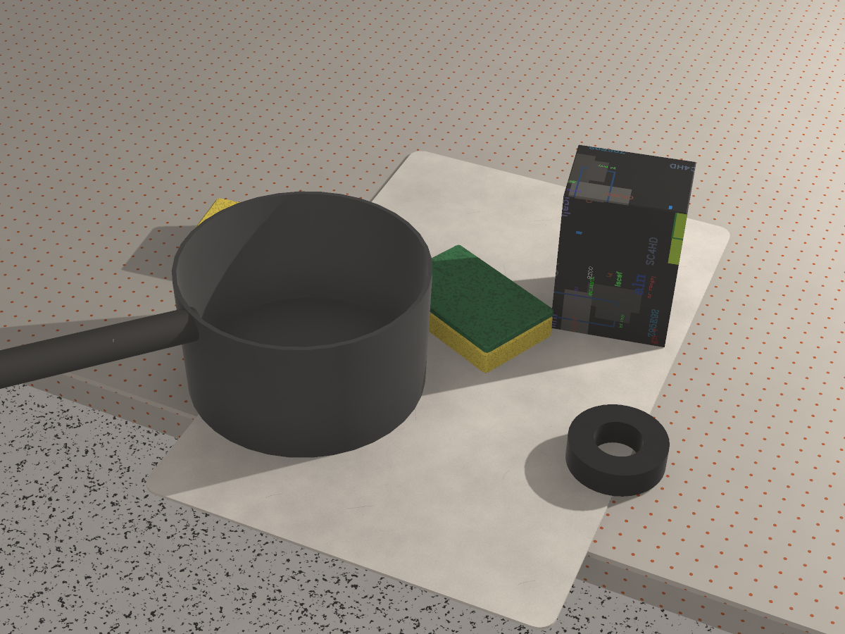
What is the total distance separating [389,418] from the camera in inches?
36.99

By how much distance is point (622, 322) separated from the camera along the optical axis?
101.6cm

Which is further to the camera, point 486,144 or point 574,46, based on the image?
point 574,46

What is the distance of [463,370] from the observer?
99.8cm

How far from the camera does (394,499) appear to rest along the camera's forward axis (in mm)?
902

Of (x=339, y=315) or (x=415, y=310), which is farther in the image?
(x=339, y=315)

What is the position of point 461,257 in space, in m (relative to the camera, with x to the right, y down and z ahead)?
(0.029, -0.044, 1.057)

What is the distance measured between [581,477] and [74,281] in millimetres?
416

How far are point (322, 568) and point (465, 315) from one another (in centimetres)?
95.6

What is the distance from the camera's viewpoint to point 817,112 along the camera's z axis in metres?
1.281

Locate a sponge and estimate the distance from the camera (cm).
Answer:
(483, 311), 100.9 cm

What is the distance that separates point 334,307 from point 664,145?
1.187 ft

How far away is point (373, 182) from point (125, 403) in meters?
0.308

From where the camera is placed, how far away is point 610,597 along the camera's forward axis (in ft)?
6.101

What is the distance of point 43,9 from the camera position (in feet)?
4.594

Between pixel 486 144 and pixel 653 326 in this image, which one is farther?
pixel 486 144

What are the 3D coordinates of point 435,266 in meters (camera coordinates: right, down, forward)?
(0.010, -0.037, 1.048)

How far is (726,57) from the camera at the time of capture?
1355 millimetres
